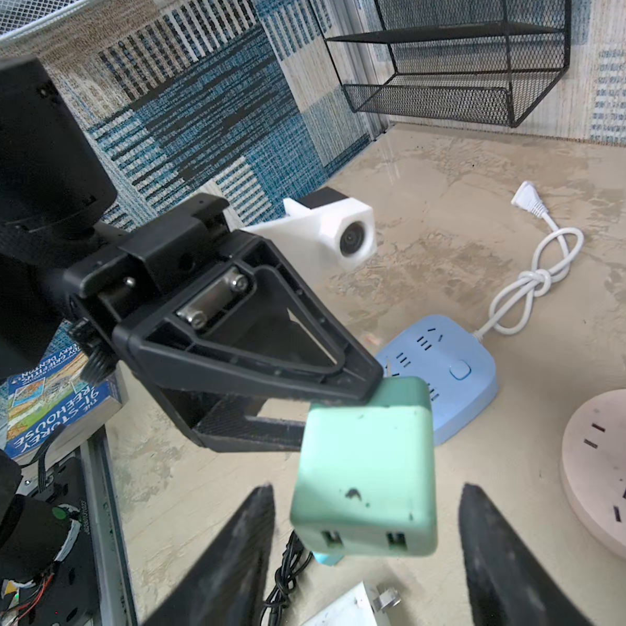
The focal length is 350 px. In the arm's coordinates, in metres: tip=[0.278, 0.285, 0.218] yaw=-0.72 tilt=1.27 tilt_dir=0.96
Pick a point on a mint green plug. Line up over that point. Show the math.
Mint green plug: at (364, 466)
Going straight down, the gripper lands at: (368, 511)
Error right in the image ≈ -0.001 m
Error up in the image ≈ 0.010 m
Image right, in the arm's axes = (cos(yaw), sin(yaw)) = (cos(-0.72), sin(-0.72)) = (0.752, -0.659)
Image up, in the arm's axes = (-sin(yaw), cos(yaw)) = (0.659, 0.752)
Move = error right · image right + error up · image up = -0.001 · (0.752, -0.659) + 0.010 · (0.659, 0.752) = (0.006, 0.008) m
Target = tip + move = (0.278, 0.285) + (0.006, 0.008) = (0.284, 0.293) m
Distance to move = √(0.006² + 0.008²) = 0.010 m
Already lined up (within 0.02 m)? 0.010 < 0.02, so yes
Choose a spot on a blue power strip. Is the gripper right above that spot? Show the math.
Blue power strip: at (440, 368)
Going straight down, the gripper lands at: (368, 511)
Error right in the image ≈ 0.009 m
Error up in the image ≈ 0.155 m
Image right, in the arm's axes = (cos(yaw), sin(yaw)) = (cos(-0.72), sin(-0.72)) = (0.752, -0.659)
Image up, in the arm's axes = (-sin(yaw), cos(yaw)) = (0.659, 0.752)
Move = error right · image right + error up · image up = 0.009 · (0.752, -0.659) + 0.155 · (0.659, 0.752) = (0.109, 0.111) m
Target = tip + move = (0.278, 0.285) + (0.109, 0.111) = (0.387, 0.396) m
Distance to move = √(0.109² + 0.111²) = 0.156 m
Lined up (within 0.02 m)? 0.156 ≥ 0.02, so no
